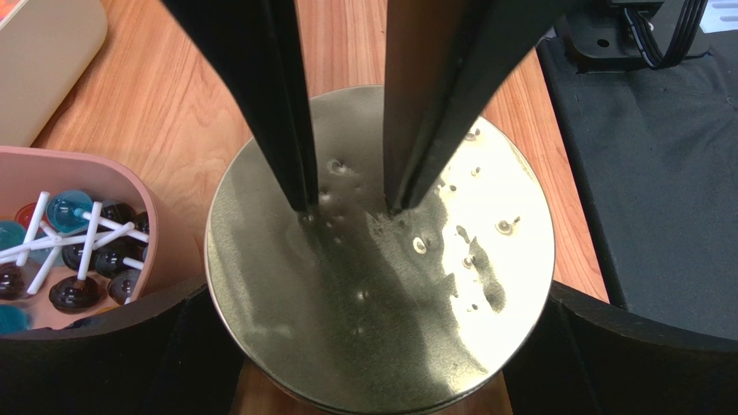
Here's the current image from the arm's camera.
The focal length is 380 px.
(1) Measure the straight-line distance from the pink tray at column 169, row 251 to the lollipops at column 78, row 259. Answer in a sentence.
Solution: The actual distance between the pink tray at column 169, row 251 and the lollipops at column 78, row 259 is close to 1.8 inches.
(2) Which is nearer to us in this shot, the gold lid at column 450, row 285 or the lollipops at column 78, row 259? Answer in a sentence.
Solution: Between the gold lid at column 450, row 285 and the lollipops at column 78, row 259, the lens is nearest to the gold lid.
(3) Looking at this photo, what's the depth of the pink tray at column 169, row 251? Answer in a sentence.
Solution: The range from the camera to the pink tray at column 169, row 251 is 4.7 inches.
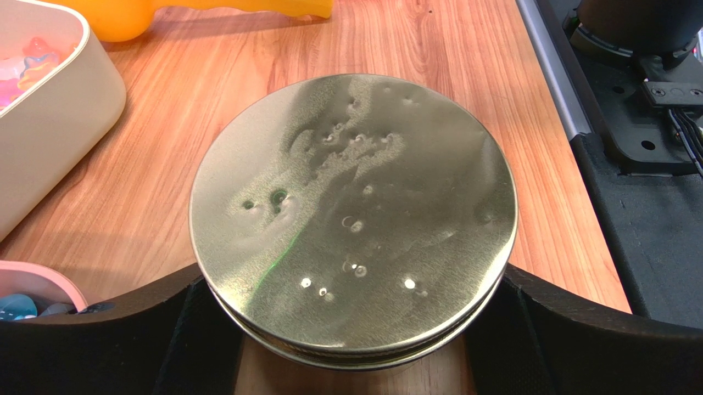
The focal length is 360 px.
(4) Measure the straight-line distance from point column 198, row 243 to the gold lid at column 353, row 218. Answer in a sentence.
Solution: The actual distance between point column 198, row 243 and the gold lid at column 353, row 218 is close to 1.4 inches.
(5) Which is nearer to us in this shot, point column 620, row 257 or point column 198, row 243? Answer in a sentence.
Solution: Between point column 620, row 257 and point column 198, row 243, the lens is nearest to point column 198, row 243.
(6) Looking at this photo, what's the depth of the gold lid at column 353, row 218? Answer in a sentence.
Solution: The range from the camera to the gold lid at column 353, row 218 is 3.3 inches.
